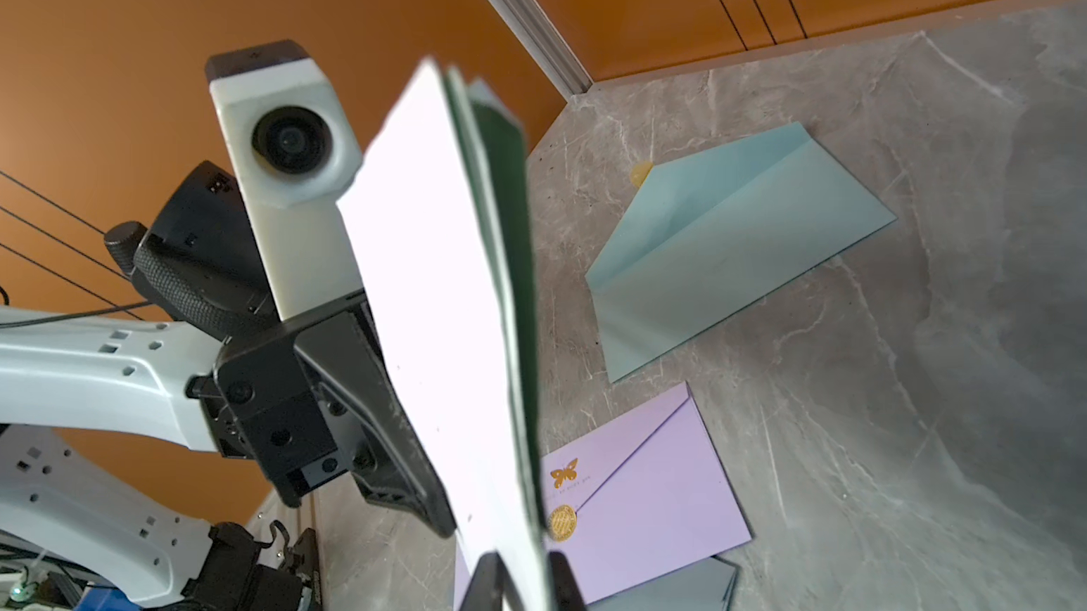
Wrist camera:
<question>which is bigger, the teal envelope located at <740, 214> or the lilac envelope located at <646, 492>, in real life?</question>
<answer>teal envelope</answer>
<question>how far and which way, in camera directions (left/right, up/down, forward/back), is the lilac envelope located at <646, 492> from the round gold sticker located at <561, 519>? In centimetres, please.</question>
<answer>right: 5.3, then up: 2.9, then back: 3.1</answer>
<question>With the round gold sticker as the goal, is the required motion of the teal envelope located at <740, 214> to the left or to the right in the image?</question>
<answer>left</answer>
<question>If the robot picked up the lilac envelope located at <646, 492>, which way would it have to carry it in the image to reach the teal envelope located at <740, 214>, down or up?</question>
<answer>up</answer>
